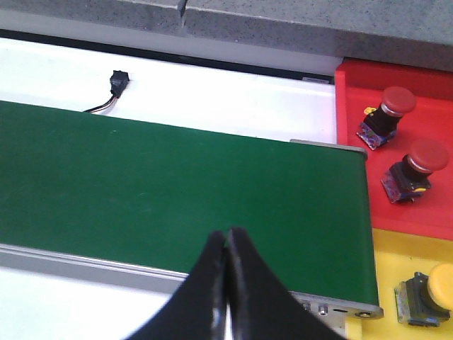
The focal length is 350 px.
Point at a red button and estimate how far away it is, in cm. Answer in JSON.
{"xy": [398, 98], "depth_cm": 38.8}
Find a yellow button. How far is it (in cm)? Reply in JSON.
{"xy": [441, 275], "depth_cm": 27.9}
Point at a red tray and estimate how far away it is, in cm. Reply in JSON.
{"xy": [361, 81], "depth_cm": 49.3}
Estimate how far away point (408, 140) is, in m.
0.455
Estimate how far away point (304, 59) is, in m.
0.488
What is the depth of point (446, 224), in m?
0.387
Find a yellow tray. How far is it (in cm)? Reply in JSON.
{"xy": [403, 254], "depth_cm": 36.2}
